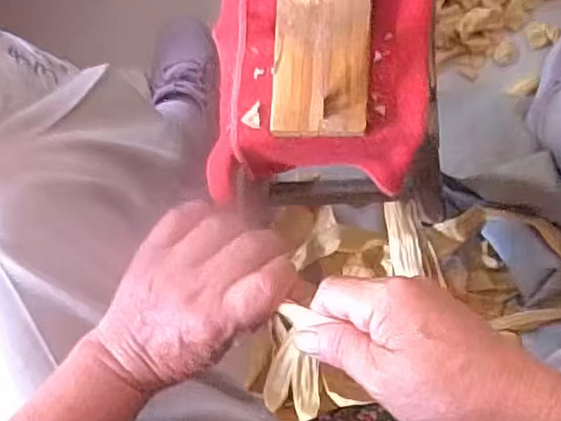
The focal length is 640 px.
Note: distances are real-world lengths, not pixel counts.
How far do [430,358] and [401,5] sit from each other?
24.1 centimetres

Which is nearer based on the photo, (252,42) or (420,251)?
(252,42)

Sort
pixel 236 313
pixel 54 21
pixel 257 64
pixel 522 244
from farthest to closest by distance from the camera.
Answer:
pixel 54 21 > pixel 522 244 > pixel 257 64 > pixel 236 313

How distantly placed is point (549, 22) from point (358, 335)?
70.6cm

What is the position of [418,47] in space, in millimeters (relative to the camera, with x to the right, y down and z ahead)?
(88, -104, 407)

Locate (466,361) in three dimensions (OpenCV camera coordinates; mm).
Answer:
(81, 66, 275)

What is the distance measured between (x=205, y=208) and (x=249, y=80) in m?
0.103

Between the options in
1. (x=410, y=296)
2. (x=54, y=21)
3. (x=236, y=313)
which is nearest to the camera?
(x=410, y=296)

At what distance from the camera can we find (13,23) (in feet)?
3.189

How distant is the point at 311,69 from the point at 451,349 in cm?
20.5

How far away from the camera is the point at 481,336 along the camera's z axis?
289 millimetres

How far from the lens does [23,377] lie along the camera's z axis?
422 millimetres

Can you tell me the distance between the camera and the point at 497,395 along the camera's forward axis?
0.268 metres

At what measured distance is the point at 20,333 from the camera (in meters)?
0.417

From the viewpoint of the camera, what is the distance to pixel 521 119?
2.531 ft

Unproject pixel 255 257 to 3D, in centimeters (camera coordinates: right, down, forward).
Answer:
(-1.4, 2.6, 35.7)

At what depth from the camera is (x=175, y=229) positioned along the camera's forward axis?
36.9cm

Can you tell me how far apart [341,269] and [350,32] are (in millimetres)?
425

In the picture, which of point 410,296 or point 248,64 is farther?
point 248,64

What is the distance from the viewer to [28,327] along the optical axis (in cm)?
41.4

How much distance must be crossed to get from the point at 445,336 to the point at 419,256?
48.8 cm

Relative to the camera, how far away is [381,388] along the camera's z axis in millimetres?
286

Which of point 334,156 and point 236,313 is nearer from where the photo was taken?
point 236,313
